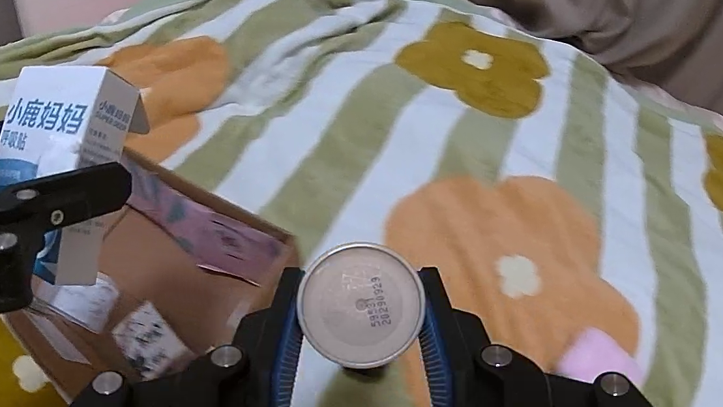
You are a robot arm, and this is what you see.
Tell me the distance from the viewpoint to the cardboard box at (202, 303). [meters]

About 0.313 meters.

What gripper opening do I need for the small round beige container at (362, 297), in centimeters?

About 3.4 centimeters.

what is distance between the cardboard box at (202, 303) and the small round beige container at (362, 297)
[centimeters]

About 25.9 centimeters.

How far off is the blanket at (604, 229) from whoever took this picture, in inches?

About 15.1 inches.

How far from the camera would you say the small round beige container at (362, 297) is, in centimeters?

About 10.4 centimeters.

